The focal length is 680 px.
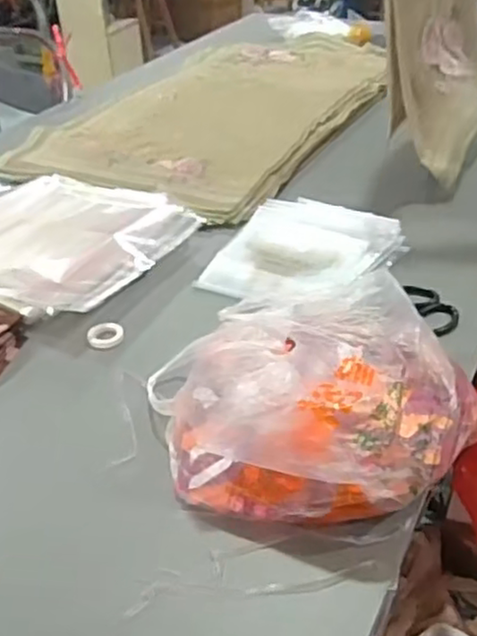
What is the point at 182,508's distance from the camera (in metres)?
0.681

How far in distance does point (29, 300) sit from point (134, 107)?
2.750ft

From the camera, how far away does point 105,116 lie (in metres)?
1.641

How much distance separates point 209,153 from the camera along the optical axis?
1402mm

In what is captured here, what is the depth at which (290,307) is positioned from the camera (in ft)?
2.744

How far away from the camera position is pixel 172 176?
132.6cm

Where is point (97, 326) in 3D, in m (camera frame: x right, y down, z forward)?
(-0.196, 0.013, 0.946)

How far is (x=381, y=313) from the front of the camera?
782mm

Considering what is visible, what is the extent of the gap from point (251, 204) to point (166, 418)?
0.538 meters

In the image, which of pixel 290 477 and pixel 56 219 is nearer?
pixel 290 477

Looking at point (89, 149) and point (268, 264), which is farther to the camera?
point (89, 149)

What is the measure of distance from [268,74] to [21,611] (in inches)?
60.20

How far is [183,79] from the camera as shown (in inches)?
73.21

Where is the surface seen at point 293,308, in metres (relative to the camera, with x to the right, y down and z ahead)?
(0.068, -0.010, 0.836)

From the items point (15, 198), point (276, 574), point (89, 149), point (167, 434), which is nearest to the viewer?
point (276, 574)

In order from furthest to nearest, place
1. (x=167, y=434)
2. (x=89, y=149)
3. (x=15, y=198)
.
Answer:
(x=89, y=149)
(x=15, y=198)
(x=167, y=434)

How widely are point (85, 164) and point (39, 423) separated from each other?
0.729 m

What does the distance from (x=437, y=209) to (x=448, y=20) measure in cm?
48.0

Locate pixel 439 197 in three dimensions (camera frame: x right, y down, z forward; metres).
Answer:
(0.366, -0.216, 1.266)

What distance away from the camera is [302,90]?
170.0cm

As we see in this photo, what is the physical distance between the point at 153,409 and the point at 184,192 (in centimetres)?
57.1

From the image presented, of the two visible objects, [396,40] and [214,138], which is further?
[214,138]

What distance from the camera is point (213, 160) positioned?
1372 mm
